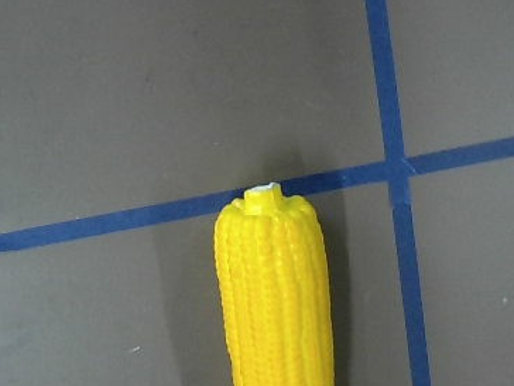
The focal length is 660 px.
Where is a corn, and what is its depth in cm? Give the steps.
Position in the image: (270, 248)
Opposite edges: (230, 358), (332, 344)
Apparent size = √((332 - 230)² + (358 - 344)²) = 103 px
Physical size ≈ 4.8 cm
Depth = focal length × physical size / apparent size = 660 × 4.8 / 103 = 30.8 cm
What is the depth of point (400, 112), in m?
0.321
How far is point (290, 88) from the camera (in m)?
0.316
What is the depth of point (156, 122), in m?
0.317
